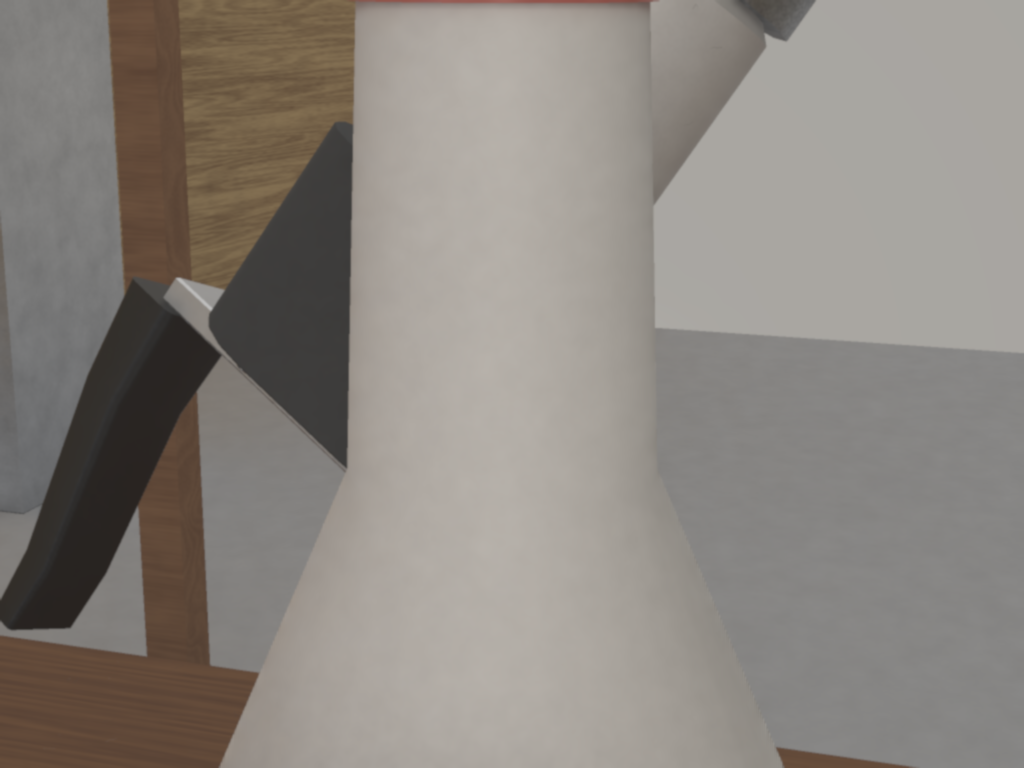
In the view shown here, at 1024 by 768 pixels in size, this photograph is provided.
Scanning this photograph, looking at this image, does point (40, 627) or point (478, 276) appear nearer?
point (478, 276)

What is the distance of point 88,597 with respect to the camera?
0.359 m

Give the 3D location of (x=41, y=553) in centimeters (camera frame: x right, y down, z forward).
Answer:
(-10.1, 3.6, 34.3)

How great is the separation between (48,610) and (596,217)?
241mm

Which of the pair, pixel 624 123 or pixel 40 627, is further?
pixel 40 627

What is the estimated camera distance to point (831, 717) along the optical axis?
2.182 metres

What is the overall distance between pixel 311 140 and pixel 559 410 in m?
4.696

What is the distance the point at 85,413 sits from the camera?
0.340 meters

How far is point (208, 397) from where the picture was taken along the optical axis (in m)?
3.823

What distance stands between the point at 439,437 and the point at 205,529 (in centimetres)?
283.2

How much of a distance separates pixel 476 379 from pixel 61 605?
0.233 m

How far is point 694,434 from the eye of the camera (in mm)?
3526

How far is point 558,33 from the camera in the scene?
0.462 ft

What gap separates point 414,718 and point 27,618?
0.729ft

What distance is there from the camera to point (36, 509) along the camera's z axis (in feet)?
9.910

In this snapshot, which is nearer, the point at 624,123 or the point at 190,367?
the point at 624,123

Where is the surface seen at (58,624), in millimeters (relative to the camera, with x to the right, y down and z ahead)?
(-102, 54, 357)

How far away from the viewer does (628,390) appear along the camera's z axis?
0.153 metres

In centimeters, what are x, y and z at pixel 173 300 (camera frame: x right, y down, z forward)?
(-7.1, -1.8, 33.5)

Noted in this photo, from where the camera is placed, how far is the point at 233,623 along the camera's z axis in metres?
2.493

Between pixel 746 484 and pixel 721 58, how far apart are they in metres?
2.935
